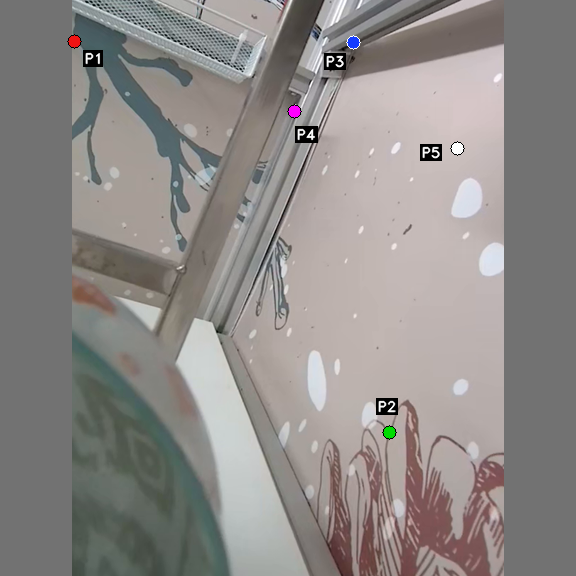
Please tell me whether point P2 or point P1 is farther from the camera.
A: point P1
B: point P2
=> A
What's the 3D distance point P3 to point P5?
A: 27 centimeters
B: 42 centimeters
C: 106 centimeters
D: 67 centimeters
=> A
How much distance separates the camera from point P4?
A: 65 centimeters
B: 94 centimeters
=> A
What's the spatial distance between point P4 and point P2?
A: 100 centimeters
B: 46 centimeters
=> B
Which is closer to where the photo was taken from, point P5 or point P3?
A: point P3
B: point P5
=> B
